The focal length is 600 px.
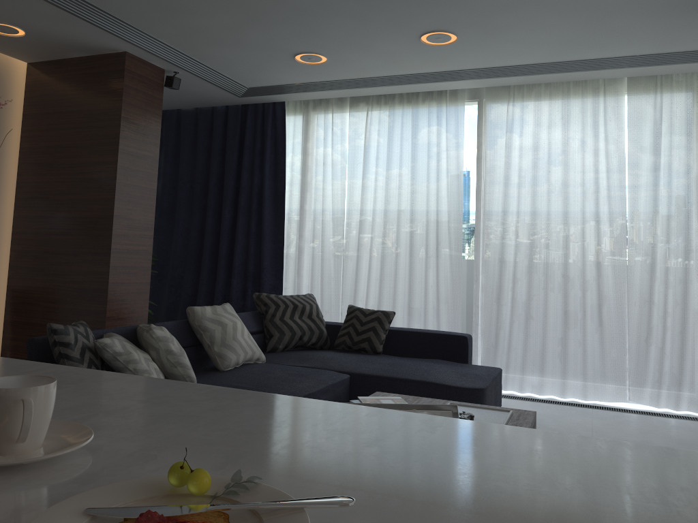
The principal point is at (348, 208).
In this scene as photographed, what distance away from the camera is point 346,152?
18.7 feet

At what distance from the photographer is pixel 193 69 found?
496 cm

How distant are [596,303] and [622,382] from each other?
0.62 meters

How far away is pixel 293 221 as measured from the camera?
19.2 feet

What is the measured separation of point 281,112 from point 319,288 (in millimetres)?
1762

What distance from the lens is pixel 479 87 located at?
5177 mm

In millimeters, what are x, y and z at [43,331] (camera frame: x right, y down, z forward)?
(-2355, 957, 4638)

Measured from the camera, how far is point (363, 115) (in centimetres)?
569

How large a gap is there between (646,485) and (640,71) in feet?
14.8

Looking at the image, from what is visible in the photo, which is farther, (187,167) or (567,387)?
(187,167)

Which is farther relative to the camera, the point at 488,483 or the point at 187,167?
the point at 187,167

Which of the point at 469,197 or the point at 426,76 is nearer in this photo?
the point at 426,76

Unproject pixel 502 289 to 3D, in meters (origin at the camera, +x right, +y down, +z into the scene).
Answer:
(1.26, 0.67, 4.96)

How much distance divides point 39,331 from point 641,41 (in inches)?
191

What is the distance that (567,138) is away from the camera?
16.0ft

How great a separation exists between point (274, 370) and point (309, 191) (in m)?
2.40

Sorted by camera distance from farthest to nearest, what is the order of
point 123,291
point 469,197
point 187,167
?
point 187,167 > point 469,197 > point 123,291

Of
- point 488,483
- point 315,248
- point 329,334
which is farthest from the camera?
point 315,248

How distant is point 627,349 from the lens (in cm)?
461

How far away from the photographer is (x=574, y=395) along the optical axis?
474cm

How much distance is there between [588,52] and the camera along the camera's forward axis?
167 inches

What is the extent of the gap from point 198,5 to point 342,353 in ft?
8.49

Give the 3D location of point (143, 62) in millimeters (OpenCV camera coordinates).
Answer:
(-1634, -1153, 4787)
